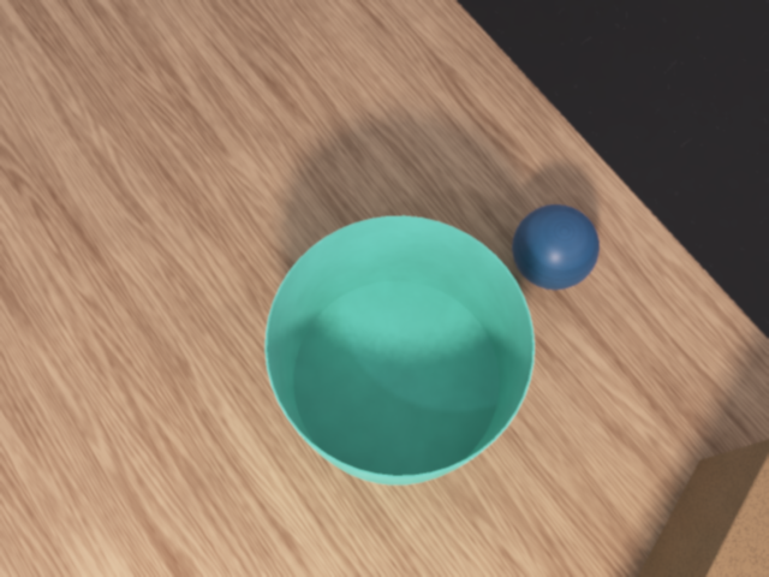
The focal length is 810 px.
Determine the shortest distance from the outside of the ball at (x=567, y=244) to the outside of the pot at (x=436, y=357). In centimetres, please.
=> approx. 4.1 cm
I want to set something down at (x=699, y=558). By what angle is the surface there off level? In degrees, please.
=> approx. 90°
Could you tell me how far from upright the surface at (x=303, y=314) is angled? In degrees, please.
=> approx. 3°
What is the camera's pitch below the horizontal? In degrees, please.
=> approx. 72°
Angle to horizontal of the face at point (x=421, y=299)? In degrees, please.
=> approx. 0°
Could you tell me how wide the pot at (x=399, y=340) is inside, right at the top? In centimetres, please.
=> approx. 17.0 cm
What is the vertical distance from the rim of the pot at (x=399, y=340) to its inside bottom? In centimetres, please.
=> approx. 11.6 cm
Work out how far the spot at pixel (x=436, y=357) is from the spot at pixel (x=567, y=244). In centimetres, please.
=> approx. 13.3 cm
